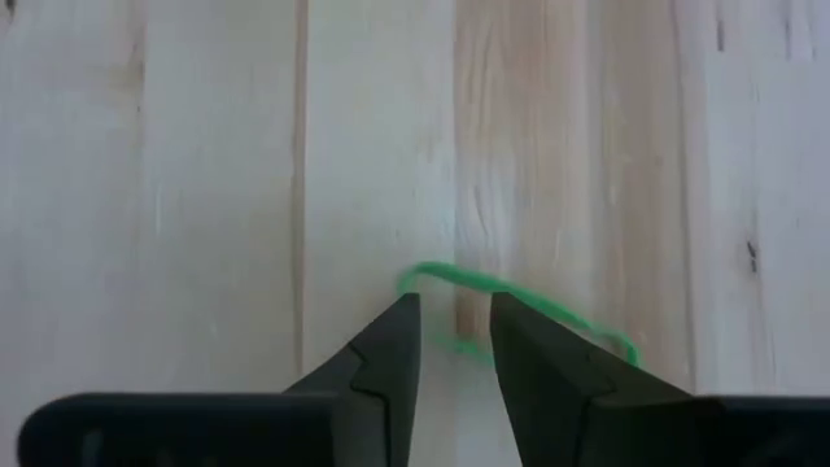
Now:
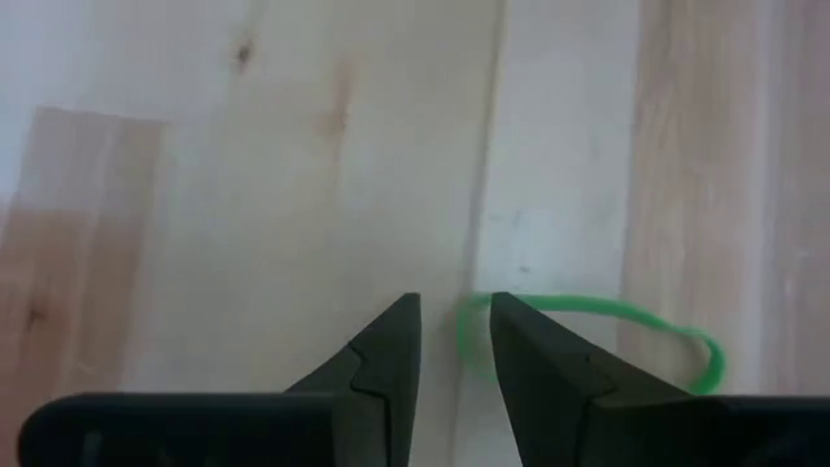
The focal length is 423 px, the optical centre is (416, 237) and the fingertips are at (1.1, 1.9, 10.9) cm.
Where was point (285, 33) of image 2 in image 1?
out of view
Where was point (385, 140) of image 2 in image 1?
[193, 89]
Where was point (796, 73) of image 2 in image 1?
out of view
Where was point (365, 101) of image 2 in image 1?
[160, 47]
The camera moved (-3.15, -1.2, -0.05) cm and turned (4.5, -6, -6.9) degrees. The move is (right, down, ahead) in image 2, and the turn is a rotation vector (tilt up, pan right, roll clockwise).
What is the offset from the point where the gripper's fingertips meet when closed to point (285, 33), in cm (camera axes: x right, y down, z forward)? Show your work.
Match in image 1: out of view, so can't triangulate
Estimated depth: about 12.9 cm
Right of the camera = (x - centre x) * depth / focal length = (285 - 416) * 12.9 / 423 = -4.0 cm
Down from the camera = (y - centre y) * depth / focal length = (33 - 237) * 12.9 / 423 = -6.2 cm
From the fingertips = (right, down, depth) - fingertips = (-4.0, -6.2, 12.9) - (1.1, 1.9, 10.9) = (-5.1, -8.1, 2.0) cm
Is that point where the fingertips would close? no
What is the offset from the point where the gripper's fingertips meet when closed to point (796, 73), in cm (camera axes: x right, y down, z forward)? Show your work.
Match in image 1: out of view, so can't triangulate
Estimated depth: about 13.5 cm
Right of the camera: about 12.3 cm
Down from the camera: about -5.3 cm
From the fingertips = (right, down, depth) - fingertips = (12.3, -5.3, 13.5) - (1.1, 1.9, 10.9) = (11.2, -7.2, 2.6) cm
Is that point where the fingertips would close? no
